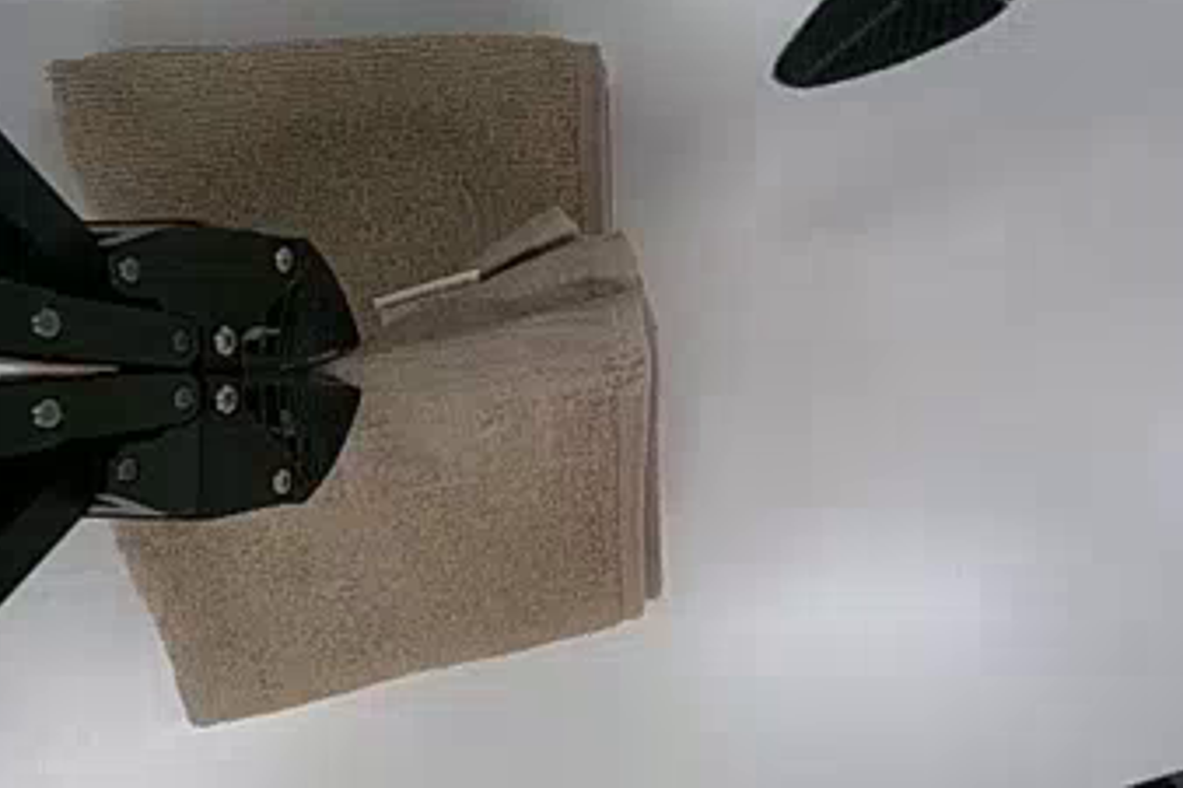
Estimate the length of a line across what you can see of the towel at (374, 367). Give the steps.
Real size ≈ 21.0 cm
Edge pixels: (327, 45), (418, 669)
Size in the image = sqrt((418 - 327)^2 + (669 - 45)^2) = 631 px
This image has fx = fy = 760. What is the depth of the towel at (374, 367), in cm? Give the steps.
Distance from the camera = focal length * real size / size in the image = 760 * 21.0 / 631 = 25.3 cm
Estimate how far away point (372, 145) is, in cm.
25.1
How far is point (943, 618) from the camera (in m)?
0.387
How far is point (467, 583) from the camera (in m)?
0.253
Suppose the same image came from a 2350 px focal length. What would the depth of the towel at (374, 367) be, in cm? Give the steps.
Distance from the camera = focal length * real size / size in the image = 2350 * 21.0 / 631 = 78.2 cm
